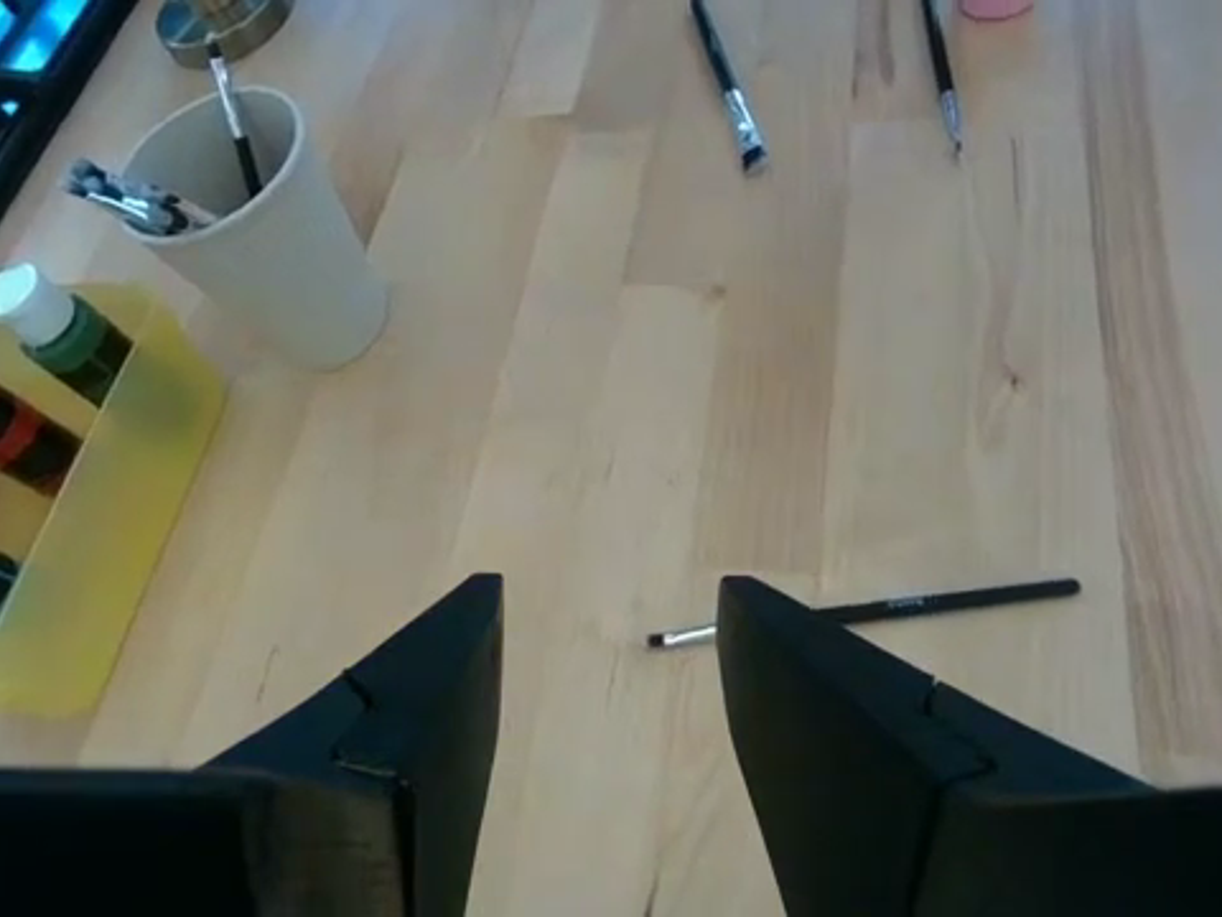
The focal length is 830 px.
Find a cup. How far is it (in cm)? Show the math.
Location: (273, 263)
Opposite edges: (183, 111), (309, 367)
Span in the image = √((309 − 183)² + (367 − 111)²) = 285 px
Actual span ≈ 11.9 cm
Depth = focal length × actual span ÷ span in the image = 830 × 11.9 ÷ 285 = 34.7 cm
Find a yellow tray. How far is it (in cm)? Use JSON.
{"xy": [29, 663], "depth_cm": 30.8}
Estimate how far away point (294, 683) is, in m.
0.327
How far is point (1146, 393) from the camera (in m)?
0.291
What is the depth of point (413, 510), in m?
0.350
